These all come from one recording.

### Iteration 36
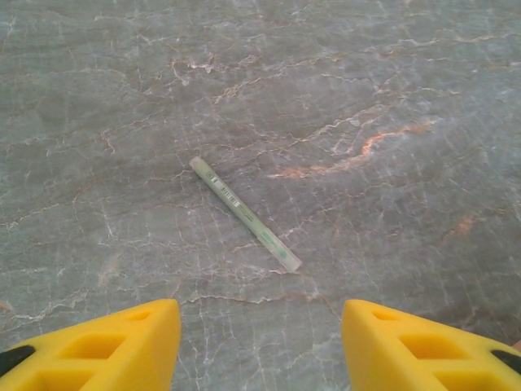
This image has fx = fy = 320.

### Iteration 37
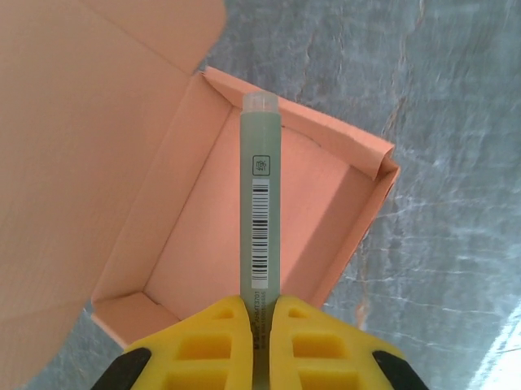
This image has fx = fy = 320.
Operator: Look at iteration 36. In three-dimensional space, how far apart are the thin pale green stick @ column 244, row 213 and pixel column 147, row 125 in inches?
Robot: Straight line: 4.4 inches.

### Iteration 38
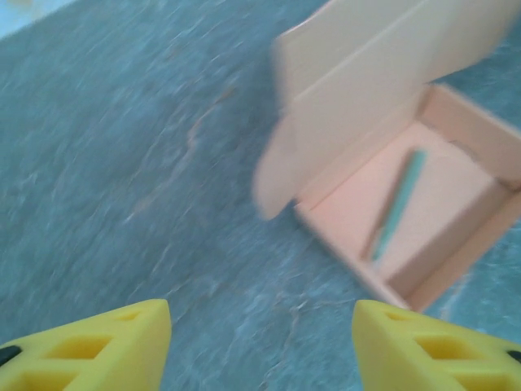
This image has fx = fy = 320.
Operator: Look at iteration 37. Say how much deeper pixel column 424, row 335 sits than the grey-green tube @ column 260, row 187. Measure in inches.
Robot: by 3.0 inches
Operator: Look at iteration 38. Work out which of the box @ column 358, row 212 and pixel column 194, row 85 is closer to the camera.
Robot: That would be the box @ column 358, row 212.
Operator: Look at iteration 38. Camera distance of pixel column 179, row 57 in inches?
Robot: Roughly 13.9 inches.
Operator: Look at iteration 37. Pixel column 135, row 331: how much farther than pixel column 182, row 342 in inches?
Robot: My estimate is 4.5 inches.
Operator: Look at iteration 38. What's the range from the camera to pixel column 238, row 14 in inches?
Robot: It's 14.4 inches away.
